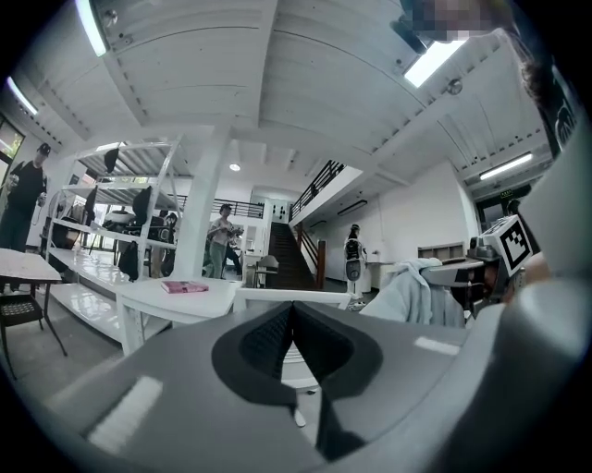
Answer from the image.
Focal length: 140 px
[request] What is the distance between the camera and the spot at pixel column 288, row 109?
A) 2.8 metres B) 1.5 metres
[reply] B
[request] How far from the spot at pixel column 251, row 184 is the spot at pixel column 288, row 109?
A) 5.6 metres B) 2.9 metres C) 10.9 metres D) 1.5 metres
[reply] A
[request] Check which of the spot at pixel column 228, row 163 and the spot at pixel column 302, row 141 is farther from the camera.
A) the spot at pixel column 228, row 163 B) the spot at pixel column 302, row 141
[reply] A
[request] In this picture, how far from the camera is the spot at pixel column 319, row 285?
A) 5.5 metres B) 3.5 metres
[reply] B
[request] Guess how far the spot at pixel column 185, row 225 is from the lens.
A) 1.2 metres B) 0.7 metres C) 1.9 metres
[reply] A
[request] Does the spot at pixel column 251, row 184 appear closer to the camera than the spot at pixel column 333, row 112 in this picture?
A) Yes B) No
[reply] B
